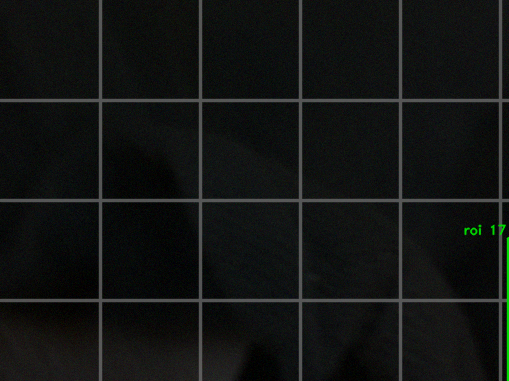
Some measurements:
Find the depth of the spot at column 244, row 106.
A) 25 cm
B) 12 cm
B
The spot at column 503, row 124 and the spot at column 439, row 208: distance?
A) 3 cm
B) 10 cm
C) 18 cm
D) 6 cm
A
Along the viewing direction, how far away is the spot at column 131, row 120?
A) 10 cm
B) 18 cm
A
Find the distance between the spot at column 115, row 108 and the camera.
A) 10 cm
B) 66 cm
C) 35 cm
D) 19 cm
A
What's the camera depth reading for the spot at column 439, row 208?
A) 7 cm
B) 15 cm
B
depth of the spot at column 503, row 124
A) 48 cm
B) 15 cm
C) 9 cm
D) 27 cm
B
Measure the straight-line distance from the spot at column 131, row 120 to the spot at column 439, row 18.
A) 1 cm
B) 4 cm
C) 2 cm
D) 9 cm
D
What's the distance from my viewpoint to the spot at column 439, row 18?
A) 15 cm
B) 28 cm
A
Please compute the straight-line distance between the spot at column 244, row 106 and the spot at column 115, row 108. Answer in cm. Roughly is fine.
3 cm
